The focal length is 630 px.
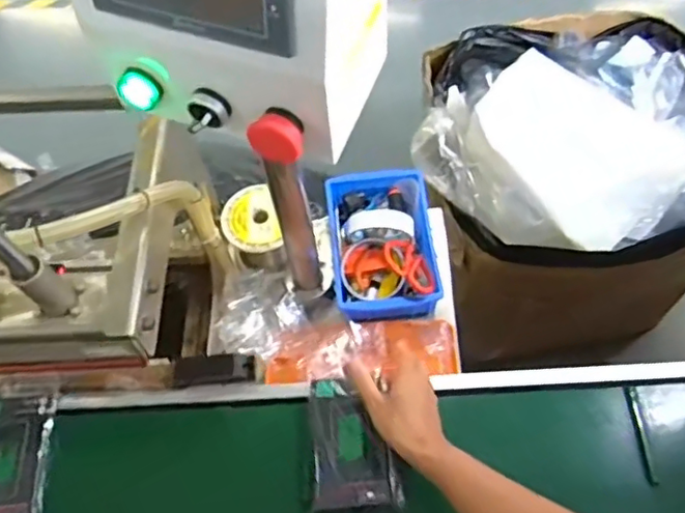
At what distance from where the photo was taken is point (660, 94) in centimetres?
113.6

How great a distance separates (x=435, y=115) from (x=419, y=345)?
468mm

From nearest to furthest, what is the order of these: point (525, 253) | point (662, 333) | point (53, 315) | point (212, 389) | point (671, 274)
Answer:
point (53, 315)
point (212, 389)
point (525, 253)
point (671, 274)
point (662, 333)

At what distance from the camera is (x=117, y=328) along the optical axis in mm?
542

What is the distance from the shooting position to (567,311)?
4.219 feet

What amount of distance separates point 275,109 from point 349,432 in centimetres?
36.8

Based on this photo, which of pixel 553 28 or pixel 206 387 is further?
pixel 553 28

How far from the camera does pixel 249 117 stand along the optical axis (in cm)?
45.3

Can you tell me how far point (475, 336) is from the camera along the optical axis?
1346 mm

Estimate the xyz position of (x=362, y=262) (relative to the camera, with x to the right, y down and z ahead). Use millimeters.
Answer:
(27, 8, 828)

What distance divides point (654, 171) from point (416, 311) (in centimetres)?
60.4

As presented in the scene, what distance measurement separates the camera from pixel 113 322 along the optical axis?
0.545 m

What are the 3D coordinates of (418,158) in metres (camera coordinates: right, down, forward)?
(0.131, -0.169, 1.077)

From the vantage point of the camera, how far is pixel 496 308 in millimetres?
1280

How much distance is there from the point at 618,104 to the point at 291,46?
2.905 feet

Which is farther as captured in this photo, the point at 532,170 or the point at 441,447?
the point at 532,170

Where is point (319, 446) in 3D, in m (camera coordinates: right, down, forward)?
(-0.023, 0.197, 0.665)

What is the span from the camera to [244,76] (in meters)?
0.434

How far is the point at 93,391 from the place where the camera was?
28.15 inches

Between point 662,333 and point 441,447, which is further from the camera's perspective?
point 662,333

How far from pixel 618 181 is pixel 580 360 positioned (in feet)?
1.543

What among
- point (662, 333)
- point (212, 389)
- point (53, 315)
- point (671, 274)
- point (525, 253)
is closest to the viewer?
point (53, 315)

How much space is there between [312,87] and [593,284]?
97.4 cm
